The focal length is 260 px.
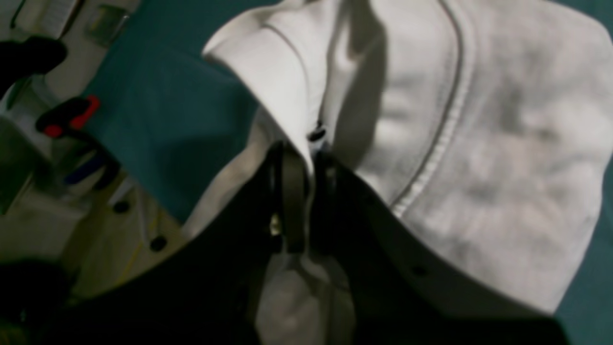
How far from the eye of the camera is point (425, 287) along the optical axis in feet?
0.16

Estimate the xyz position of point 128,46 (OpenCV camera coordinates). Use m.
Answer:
(-0.279, -0.197, 0.406)

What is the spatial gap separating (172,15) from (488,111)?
0.42 meters

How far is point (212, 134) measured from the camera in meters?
0.29

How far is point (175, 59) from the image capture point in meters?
0.35

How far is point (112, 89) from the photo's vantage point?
398 millimetres

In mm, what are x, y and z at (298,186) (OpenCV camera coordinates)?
(-3, 5, 94)

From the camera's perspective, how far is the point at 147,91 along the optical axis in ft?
1.18

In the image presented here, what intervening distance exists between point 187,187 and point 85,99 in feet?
0.91

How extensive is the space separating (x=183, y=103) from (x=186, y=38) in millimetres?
99

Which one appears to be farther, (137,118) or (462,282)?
(137,118)

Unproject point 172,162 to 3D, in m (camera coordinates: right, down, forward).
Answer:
(-0.160, -0.012, 0.311)

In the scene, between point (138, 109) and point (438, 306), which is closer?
point (438, 306)

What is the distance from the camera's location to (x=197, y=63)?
1.087 feet

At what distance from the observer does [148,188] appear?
32.0cm

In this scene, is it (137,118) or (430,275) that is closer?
(430,275)

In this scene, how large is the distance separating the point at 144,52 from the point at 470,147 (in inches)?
17.24

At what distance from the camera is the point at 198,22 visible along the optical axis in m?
0.35

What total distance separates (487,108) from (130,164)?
39.1cm

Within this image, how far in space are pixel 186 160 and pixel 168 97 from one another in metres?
0.10

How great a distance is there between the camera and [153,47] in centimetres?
37.8
